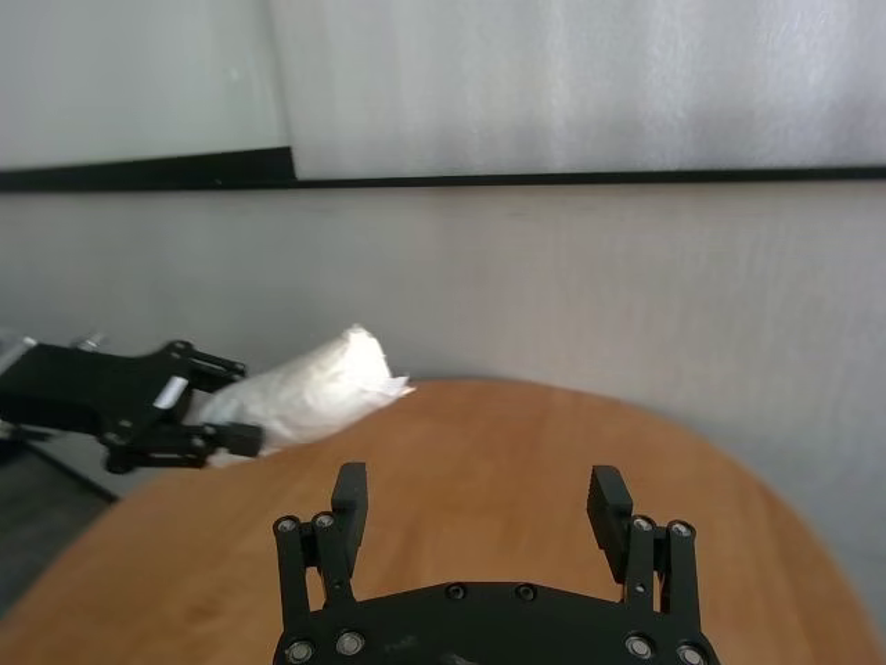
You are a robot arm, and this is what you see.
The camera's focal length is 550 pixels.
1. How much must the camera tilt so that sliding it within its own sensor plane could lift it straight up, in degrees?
21 degrees
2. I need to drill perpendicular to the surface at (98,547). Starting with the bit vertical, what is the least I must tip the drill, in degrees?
0 degrees
